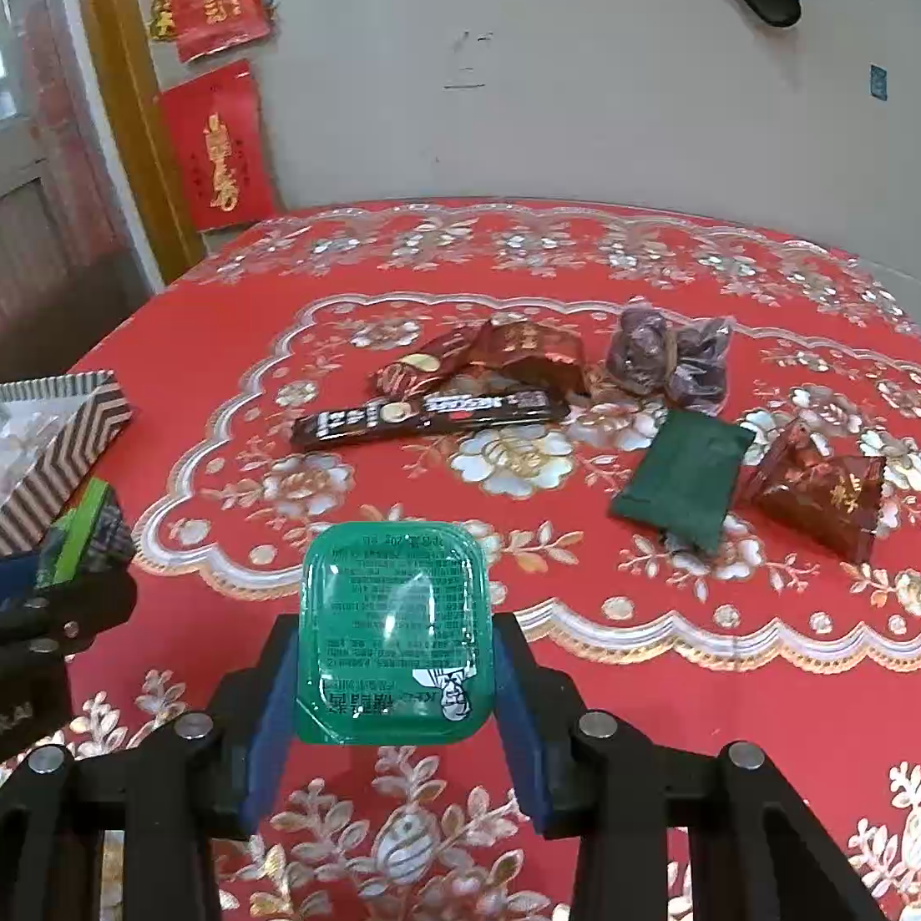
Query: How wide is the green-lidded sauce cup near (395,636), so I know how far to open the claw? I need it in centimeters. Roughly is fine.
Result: Roughly 4 cm
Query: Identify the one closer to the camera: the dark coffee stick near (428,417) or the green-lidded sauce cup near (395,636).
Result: The green-lidded sauce cup
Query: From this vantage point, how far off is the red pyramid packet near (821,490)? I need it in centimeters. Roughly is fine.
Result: Roughly 17 cm
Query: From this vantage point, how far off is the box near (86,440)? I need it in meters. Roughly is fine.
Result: Roughly 0.28 m
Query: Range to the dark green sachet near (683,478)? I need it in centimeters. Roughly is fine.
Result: Roughly 21 cm
